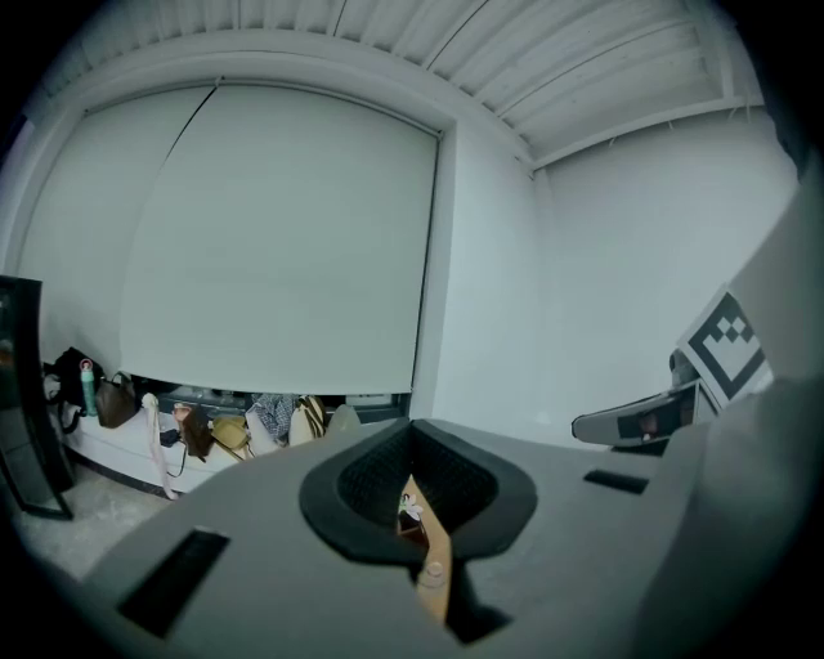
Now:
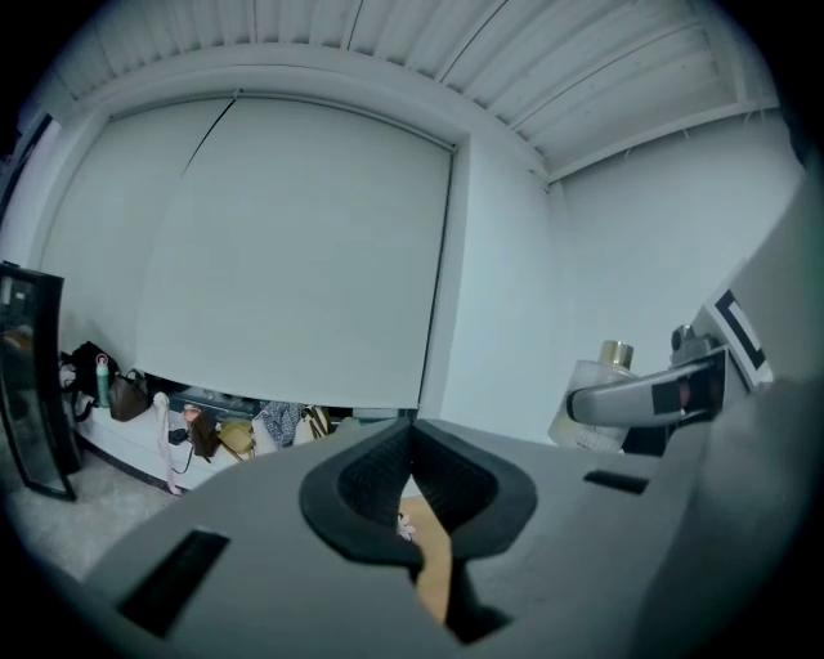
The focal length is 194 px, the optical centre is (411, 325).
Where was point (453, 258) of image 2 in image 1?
[441, 244]
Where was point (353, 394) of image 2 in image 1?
[345, 382]
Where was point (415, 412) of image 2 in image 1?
[408, 397]
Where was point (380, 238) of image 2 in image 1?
[368, 225]
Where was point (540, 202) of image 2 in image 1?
[525, 190]
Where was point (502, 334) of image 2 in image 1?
[490, 318]
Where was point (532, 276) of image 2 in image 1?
[518, 262]
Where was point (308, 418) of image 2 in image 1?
[303, 408]
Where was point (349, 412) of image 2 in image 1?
[342, 400]
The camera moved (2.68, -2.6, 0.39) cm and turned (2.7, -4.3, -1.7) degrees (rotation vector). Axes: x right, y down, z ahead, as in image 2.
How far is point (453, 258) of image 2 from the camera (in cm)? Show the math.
Match in image 1: (441, 244)
Lens distortion: small
Corrected for the turn = (441, 244) rotated by (-2.7, 4.3, 1.7) degrees = (458, 255)
Disparity in x = 458 - 453 = 5 px, too small to triangulate
Depth by eye ≈ 111.6 cm
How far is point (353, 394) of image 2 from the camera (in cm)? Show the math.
Match in image 1: (345, 382)
Lens distortion: small
Corrected for the turn = (345, 382) rotated by (-2.7, 4.3, 1.7) degrees = (358, 389)
Disparity in x = 358 - 353 = 5 px, too small to triangulate
Depth by eye ≈ 99.1 cm
